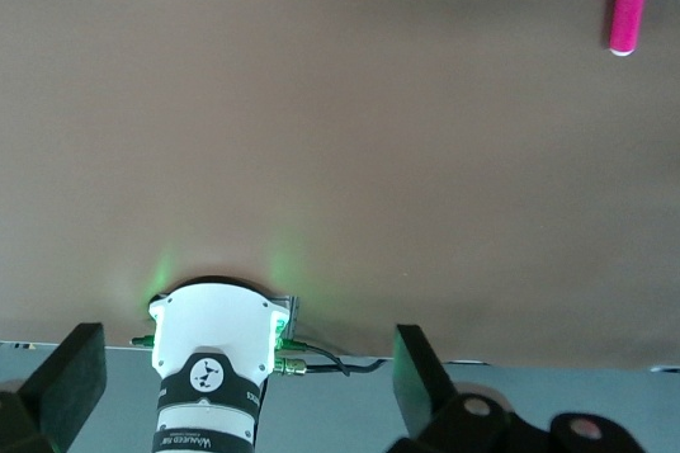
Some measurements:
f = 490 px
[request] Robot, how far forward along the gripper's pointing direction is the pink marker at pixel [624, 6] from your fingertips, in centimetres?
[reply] 17.2 centimetres
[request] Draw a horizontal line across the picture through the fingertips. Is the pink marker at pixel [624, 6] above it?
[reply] yes
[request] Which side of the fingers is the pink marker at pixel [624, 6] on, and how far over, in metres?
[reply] right 0.238 metres
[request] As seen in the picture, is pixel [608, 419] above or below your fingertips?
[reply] below
